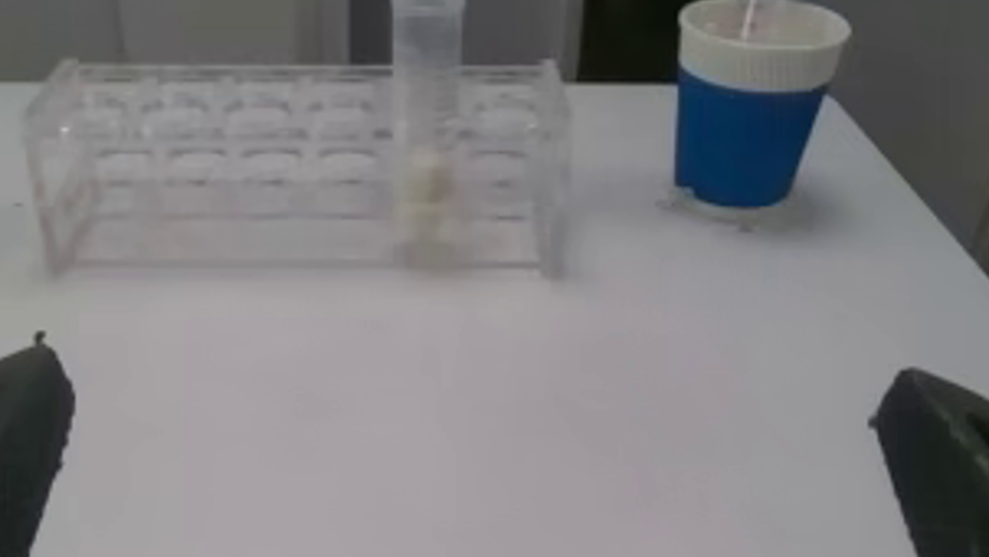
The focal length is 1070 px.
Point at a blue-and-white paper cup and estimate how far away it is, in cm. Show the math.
Position in the image: (754, 83)
Opposite edges: (759, 209), (765, 2)
Size in pixels = √((765 − 759)² + (209 − 2)²) = 207 px
Real size ≈ 9.7 cm
Depth = focal length × real size ÷ size in pixels = 1070 × 9.7 ÷ 207 = 50.1 cm
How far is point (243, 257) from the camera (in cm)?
49.4
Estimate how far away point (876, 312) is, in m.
0.459
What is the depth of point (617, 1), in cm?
261.5
